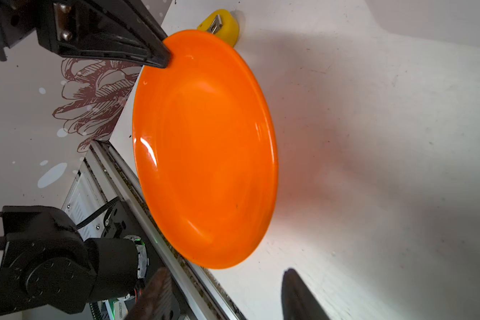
- Is the plate near (204, 132) less than 170 millimeters away from the gripper tips or not? Return a boolean.
- True
